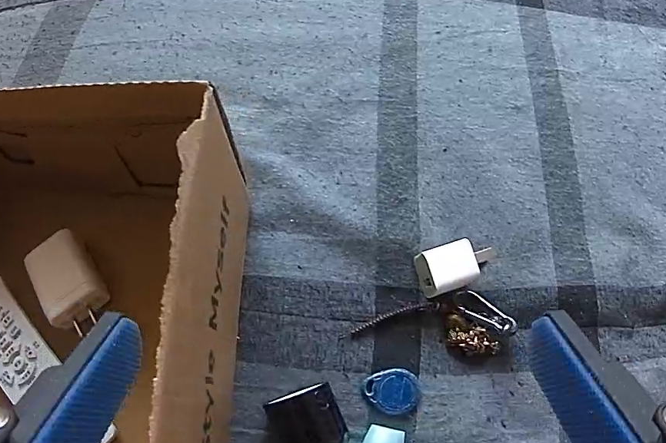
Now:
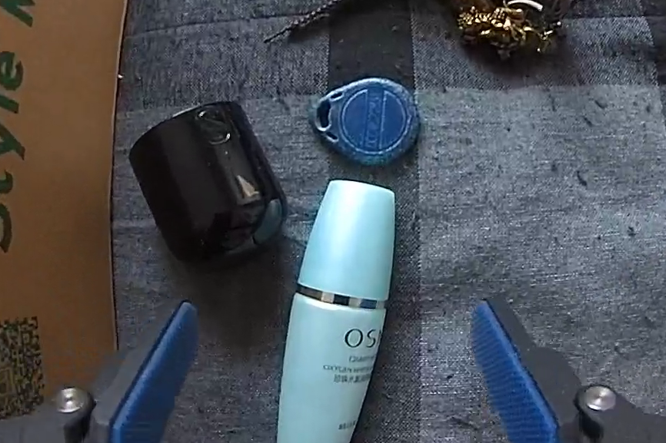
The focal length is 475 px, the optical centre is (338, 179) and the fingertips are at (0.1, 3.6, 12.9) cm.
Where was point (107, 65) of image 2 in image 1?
[234, 332]
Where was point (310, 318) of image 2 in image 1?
out of view
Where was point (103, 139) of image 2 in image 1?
[231, 379]
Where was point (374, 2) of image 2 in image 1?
[401, 317]
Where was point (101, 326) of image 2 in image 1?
out of view
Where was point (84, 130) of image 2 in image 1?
[227, 379]
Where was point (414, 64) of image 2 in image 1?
[420, 359]
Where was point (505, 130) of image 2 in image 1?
[465, 398]
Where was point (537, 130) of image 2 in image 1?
[482, 399]
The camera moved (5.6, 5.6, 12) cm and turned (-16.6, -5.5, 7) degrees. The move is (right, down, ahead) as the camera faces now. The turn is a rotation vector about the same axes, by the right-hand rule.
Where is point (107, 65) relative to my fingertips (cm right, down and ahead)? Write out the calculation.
Same point in image 1: (234, 332)
Lens distortion: too large to triangulate
Depth by eye ≈ 15.1 cm
Right of the camera ≈ -8.2 cm
Down from the camera ≈ -4.1 cm
Offset = (right, down, depth) − fingertips = (-8.2, -4.1, 15.1) − (0.1, 3.6, 12.9) = (-8.3, -7.7, 2.2) cm
Between the fingers? no
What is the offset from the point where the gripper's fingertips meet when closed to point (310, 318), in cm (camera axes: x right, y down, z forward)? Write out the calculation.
Same point in image 1: out of view, so can't triangulate
Depth by eye ≈ 12.1 cm
Right of the camera ≈ -0.7 cm
Down from the camera ≈ 3.7 cm
Offset = (right, down, depth) − fingertips = (-0.7, 3.7, 12.1) − (0.1, 3.6, 12.9) = (-0.8, 0.1, -0.8) cm
Between the fingers? yes
